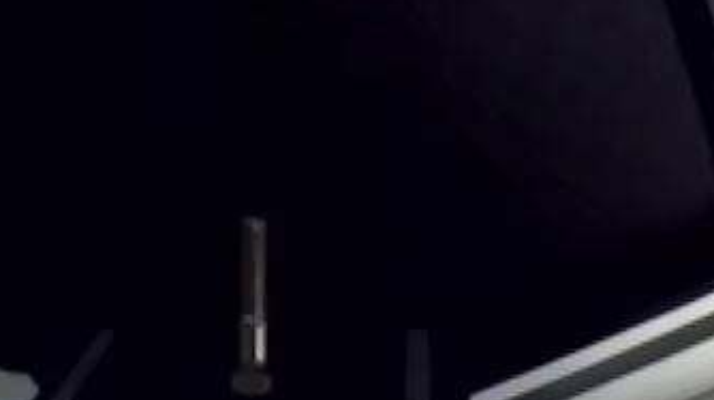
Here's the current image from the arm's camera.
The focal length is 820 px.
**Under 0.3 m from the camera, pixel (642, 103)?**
Yes

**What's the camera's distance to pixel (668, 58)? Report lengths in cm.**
18.7 cm

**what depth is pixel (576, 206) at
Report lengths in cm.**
20.2 cm

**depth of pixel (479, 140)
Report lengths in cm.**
19.6 cm

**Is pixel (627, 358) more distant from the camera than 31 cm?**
No

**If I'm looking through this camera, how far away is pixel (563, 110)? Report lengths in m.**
0.193 m

